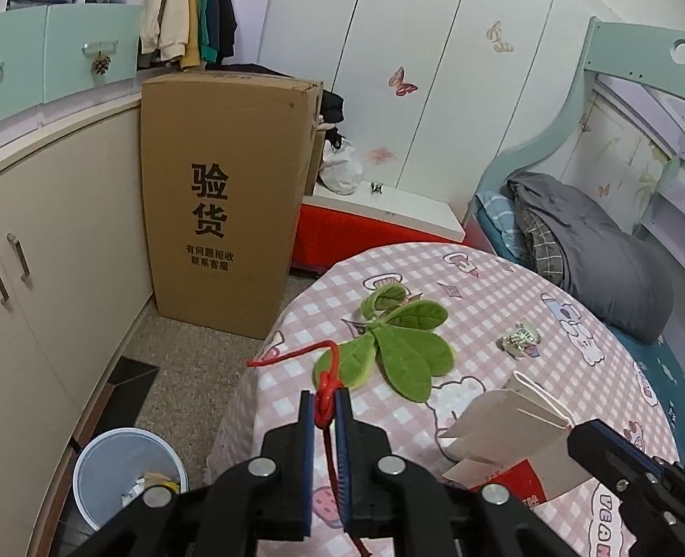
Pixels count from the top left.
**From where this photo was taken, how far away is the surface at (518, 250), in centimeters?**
123.3cm

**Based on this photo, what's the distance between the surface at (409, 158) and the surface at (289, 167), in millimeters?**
848mm

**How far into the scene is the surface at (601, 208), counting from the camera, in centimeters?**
133.0cm

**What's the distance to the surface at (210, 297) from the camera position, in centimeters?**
104.7cm

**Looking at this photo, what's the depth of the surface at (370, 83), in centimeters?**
127.1cm

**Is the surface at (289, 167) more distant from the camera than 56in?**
nope

